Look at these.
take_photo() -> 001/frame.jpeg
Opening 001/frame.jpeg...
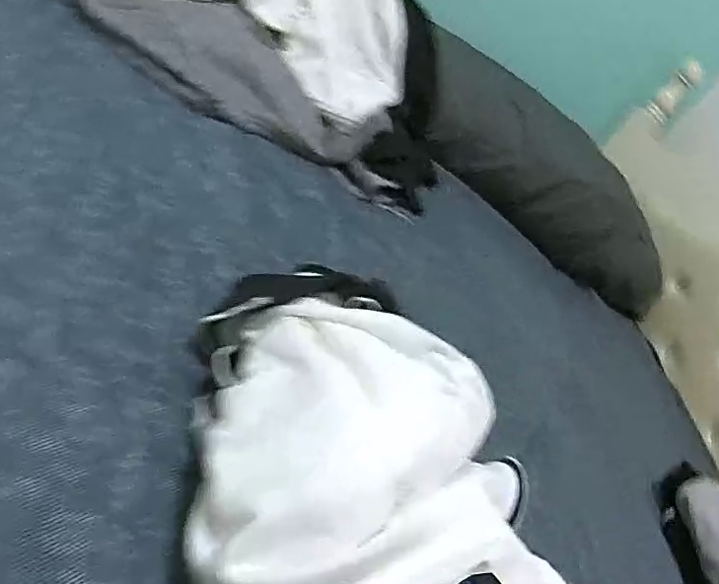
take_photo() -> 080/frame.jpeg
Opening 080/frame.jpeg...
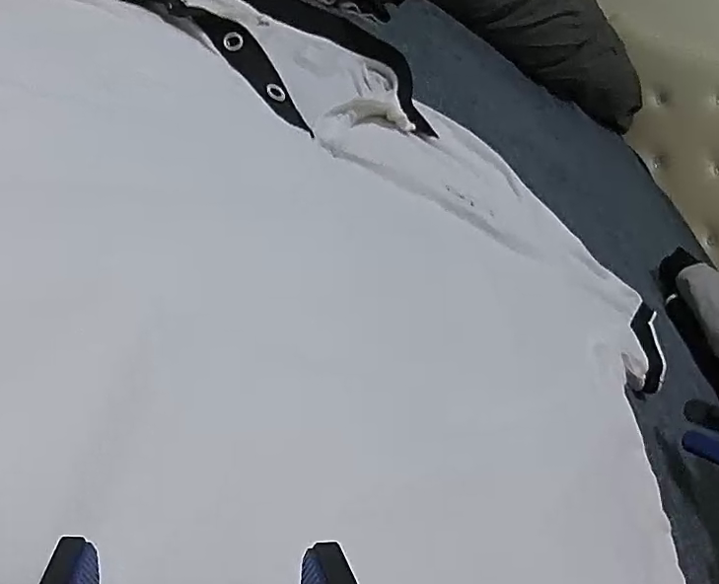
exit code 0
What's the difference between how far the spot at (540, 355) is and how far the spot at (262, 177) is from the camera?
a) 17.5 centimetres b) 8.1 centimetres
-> b
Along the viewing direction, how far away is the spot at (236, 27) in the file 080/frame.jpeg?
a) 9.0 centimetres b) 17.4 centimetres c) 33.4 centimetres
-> c
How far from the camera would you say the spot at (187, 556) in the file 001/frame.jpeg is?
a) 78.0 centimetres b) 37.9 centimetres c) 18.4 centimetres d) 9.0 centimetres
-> c
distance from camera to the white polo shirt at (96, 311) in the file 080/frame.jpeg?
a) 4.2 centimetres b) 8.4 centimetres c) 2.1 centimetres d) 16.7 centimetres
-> d
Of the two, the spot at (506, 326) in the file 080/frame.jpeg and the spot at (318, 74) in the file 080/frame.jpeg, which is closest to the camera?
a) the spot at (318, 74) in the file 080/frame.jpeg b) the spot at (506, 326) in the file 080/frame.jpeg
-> b
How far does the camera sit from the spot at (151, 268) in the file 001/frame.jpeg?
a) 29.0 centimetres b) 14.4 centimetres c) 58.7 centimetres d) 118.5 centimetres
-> a
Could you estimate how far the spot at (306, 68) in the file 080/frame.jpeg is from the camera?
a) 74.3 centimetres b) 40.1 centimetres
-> b
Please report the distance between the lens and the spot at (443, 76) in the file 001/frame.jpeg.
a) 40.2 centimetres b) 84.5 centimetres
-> b
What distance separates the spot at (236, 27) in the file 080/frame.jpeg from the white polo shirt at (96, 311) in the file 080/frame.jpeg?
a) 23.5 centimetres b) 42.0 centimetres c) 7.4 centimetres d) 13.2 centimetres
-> a
